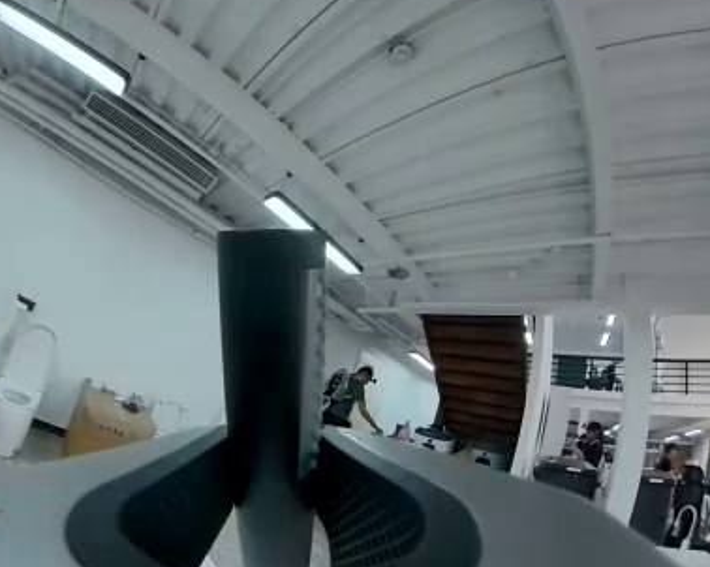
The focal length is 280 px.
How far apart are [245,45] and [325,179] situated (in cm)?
106.0

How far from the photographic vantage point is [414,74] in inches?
52.86

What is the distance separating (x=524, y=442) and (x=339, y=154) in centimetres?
295.3

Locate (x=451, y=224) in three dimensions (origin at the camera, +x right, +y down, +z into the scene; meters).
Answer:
(0.811, -0.485, 2.390)

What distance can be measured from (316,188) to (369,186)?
423 millimetres

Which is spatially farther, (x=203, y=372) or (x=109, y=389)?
(x=203, y=372)

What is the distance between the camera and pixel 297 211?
6.938 ft

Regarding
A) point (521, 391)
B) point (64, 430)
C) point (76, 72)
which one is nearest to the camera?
point (76, 72)

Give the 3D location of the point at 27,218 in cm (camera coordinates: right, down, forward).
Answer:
(-284.8, -63.7, 144.4)

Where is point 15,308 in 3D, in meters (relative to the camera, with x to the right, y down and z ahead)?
(-2.788, 0.201, 1.311)

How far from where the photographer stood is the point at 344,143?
187.9 cm

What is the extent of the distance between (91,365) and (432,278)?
371.8 centimetres

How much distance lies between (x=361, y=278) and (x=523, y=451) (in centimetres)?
241.4

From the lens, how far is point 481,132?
1561 millimetres

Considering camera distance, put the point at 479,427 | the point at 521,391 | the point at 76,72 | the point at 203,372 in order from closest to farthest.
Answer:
the point at 76,72, the point at 203,372, the point at 521,391, the point at 479,427

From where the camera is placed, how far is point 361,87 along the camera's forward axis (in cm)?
146.1

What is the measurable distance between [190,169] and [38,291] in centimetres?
181.8

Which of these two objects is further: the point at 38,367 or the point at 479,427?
the point at 479,427

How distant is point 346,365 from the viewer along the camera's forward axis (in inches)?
184.56

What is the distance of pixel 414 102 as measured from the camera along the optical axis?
1.493m

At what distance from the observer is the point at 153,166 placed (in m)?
1.975

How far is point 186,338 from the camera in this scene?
2.650m
